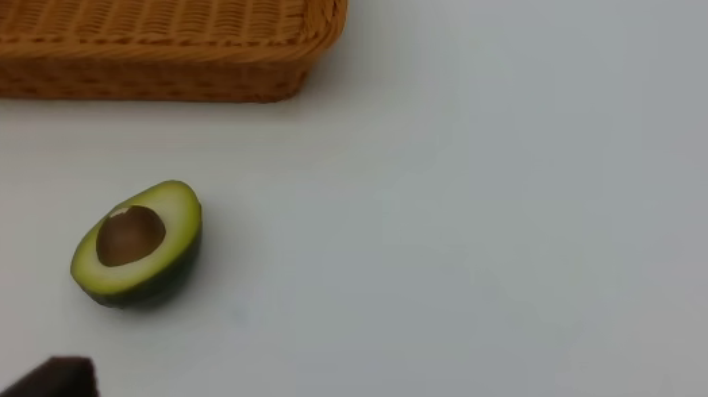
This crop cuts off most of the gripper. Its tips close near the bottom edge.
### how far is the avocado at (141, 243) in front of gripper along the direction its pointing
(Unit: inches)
11.3 in

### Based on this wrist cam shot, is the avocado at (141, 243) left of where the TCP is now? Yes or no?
yes

